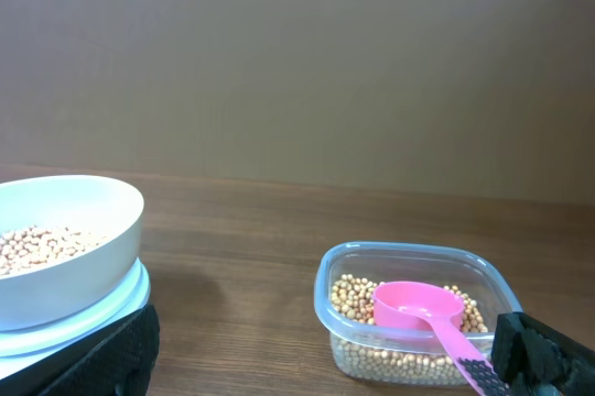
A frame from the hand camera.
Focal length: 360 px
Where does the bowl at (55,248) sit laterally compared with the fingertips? 25.5 centimetres left
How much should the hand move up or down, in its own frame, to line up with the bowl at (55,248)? 10.6 centimetres down
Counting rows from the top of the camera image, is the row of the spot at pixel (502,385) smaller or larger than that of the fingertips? larger
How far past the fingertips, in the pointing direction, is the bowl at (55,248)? 20.1 centimetres
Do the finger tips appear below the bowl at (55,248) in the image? yes
